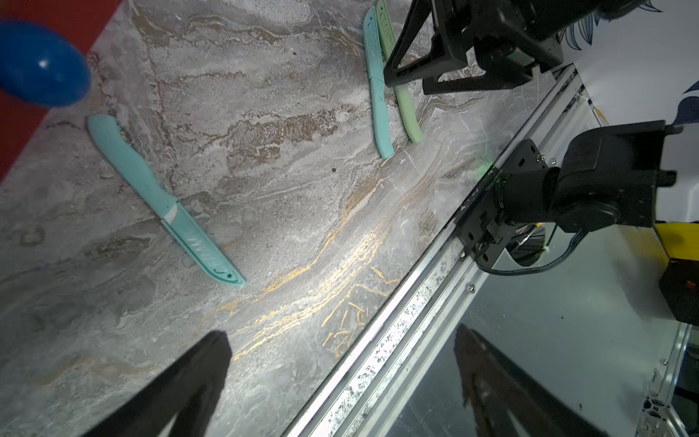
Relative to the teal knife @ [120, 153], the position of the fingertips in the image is lower.
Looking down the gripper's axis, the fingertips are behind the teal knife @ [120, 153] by 5 in.
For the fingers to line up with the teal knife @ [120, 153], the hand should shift 7 in to the left.
